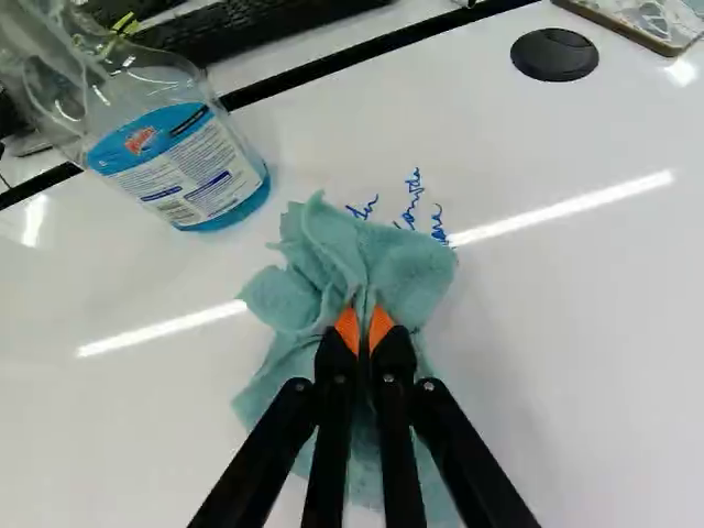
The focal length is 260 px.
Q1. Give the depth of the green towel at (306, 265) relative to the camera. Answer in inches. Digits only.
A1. 6.9

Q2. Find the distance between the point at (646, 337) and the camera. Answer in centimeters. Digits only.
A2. 18.3

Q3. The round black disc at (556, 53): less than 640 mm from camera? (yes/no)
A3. Yes

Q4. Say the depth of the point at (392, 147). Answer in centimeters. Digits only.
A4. 27.5

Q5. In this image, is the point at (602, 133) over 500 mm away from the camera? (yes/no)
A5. No

